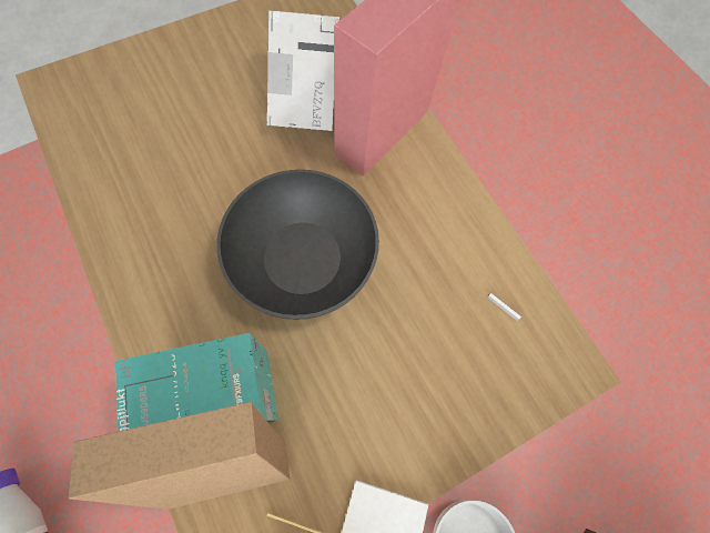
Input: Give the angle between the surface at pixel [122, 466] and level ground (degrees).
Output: Around 12 deg.
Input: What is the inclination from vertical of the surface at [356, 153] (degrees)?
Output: Around 0 deg.
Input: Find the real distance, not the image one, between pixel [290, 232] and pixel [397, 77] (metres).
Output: Around 0.188 m.
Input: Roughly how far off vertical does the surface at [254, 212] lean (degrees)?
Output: Around 36 deg.
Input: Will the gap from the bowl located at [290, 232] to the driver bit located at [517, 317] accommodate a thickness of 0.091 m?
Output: Yes.
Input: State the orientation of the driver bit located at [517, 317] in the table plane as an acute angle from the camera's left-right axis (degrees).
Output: Around 41 deg.
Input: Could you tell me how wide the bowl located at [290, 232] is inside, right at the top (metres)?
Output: Around 0.147 m.
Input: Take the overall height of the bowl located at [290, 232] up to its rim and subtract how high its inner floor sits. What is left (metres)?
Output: Around 0.048 m.
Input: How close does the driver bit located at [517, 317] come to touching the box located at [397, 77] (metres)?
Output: Around 0.191 m.
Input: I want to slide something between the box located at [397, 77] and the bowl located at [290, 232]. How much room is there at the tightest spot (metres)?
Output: Around 0.043 m.
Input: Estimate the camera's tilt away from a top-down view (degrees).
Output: Around 20 deg.
